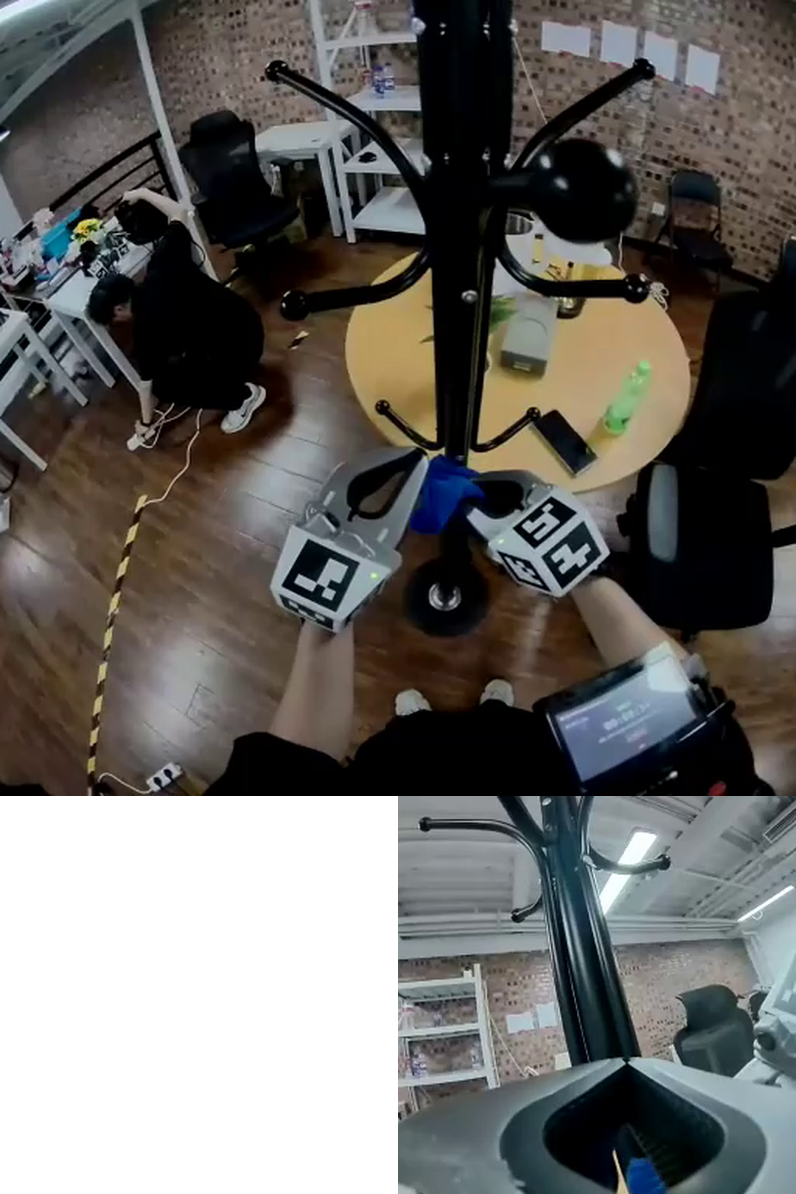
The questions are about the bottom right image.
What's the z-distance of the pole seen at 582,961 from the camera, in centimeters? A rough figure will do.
16cm
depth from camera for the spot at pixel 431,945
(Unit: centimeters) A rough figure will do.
240cm
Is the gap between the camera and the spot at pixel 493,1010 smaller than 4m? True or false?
true
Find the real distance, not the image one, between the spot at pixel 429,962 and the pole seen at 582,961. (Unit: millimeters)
3054mm
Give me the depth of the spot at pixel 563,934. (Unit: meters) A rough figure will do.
0.16m
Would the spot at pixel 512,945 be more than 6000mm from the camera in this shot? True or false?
false
